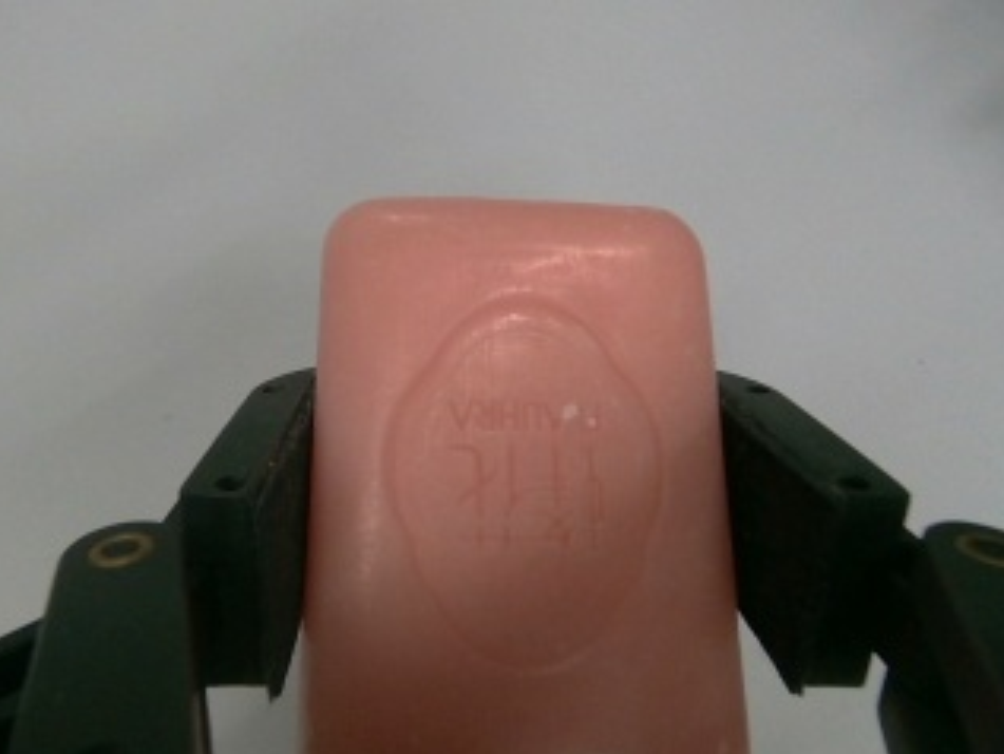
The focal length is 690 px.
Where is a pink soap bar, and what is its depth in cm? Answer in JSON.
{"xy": [521, 609], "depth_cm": 7.7}
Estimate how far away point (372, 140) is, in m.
0.17
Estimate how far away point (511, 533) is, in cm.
7.8
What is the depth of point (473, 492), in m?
0.08
